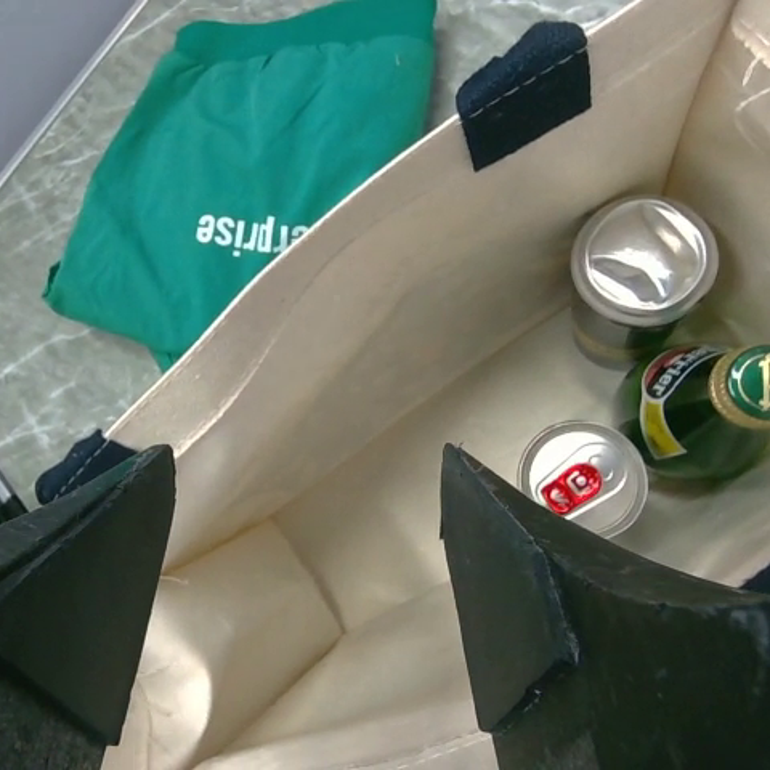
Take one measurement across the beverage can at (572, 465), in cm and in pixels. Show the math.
Real size ≈ 5.1 cm
Opposite edges: (530, 444), (644, 501)
Apparent size = √((644 − 530)² + (501 − 444)²) = 127 px
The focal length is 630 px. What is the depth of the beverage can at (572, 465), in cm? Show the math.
Depth = focal length × real size / apparent size = 630 × 5.1 / 127 = 25.3 cm
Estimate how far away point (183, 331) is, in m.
0.446
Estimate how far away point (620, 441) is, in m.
0.265
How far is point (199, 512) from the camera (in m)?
0.270
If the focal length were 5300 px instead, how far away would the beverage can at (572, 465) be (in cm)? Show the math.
Depth = focal length × real size / apparent size = 5300 × 5.1 / 127 = 212.8 cm
